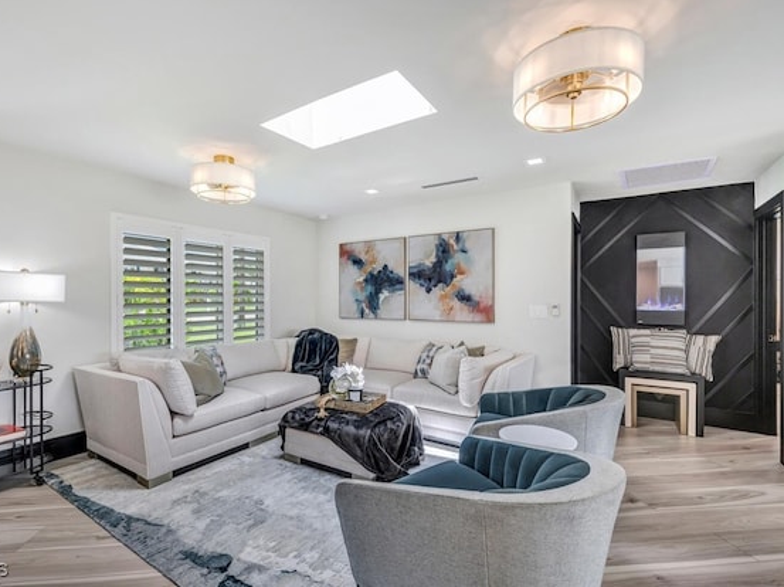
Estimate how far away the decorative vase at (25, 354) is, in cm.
284.4
